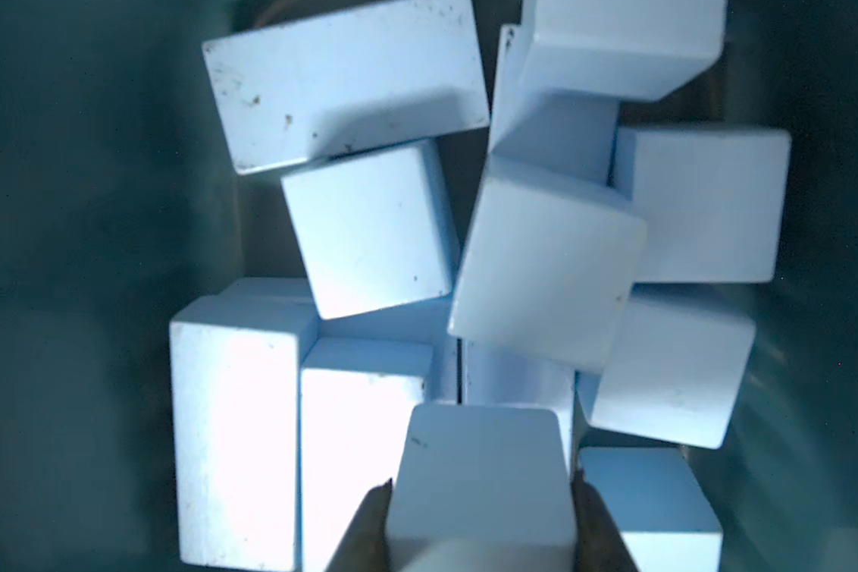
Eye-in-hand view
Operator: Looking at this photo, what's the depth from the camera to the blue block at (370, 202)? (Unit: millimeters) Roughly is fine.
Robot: 104 millimeters.
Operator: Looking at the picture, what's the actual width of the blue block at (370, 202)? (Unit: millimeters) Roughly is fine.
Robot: 32 millimeters.
